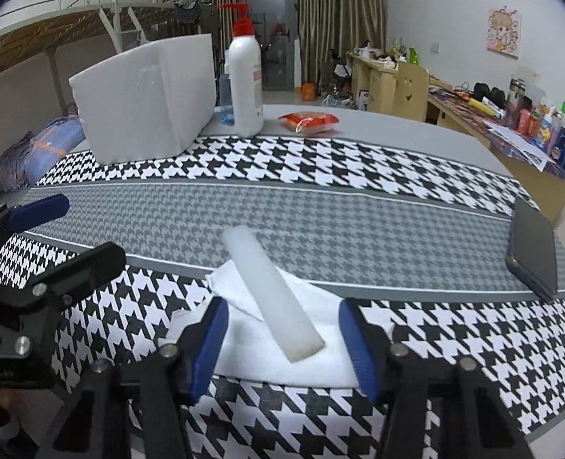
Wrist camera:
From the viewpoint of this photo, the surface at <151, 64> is 20.5 cm away.
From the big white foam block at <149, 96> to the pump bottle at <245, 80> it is 12.1 cm.
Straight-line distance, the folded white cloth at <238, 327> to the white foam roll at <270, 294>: 2.7 cm.
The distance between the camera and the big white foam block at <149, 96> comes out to 23.5 cm.
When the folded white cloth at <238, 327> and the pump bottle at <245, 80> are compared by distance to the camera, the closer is the folded white cloth.
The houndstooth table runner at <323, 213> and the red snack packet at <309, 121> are 16.8 cm apart.
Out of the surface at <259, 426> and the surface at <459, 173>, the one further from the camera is the surface at <459, 173>.
